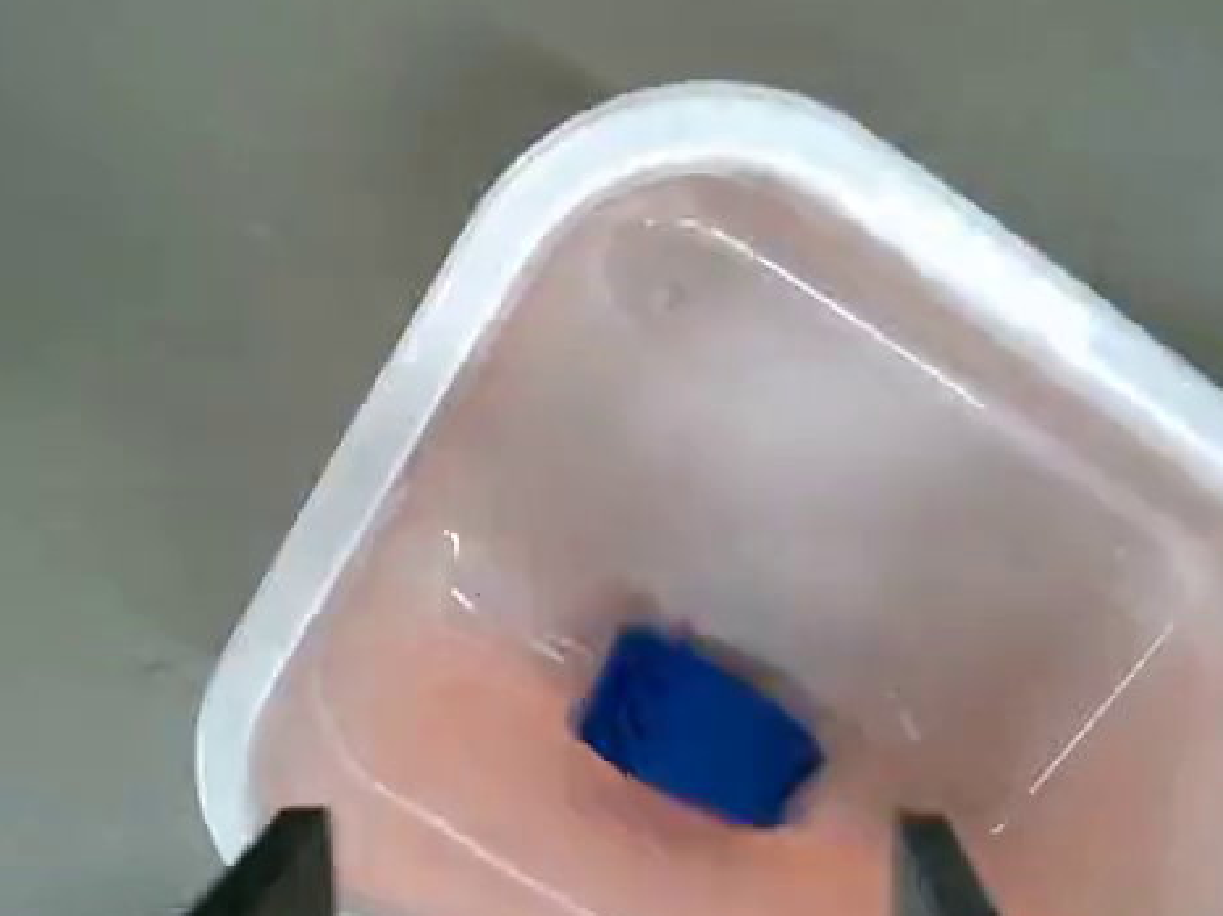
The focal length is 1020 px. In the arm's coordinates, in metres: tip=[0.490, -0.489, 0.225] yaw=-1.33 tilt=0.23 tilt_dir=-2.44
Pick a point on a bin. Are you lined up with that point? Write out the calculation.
Bin: pixel (725, 381)
Going straight down, the gripper lands at: (596, 444)
Error right in the image ≈ 0.046 m
Error up in the image ≈ 0.021 m
Image right, in the arm's axes = (cos(yaw), sin(yaw)) = (cos(-1.33), sin(-1.33)) = (0.238, -0.971)
Image up, in the arm's axes = (-sin(yaw), cos(yaw)) = (0.971, 0.238)
Move = error right × image right + error up × image up = 0.046 × (0.238, -0.971) + 0.021 × (0.971, 0.238) = (0.031, -0.040) m
Target = tip + move = (0.490, -0.489) + (0.031, -0.040) = (0.521, -0.529) m
Distance to move = √(0.031² + (-0.040)²) = 0.051 m
Lined up (within 0.02 m)? 0.051 ≥ 0.02, so no
